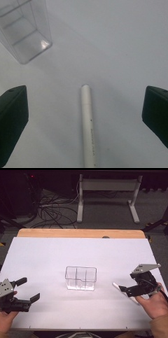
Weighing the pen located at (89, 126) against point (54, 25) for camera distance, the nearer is the pen located at (89, 126).
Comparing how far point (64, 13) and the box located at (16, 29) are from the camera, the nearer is the box located at (16, 29).
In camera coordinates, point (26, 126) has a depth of 18 cm.
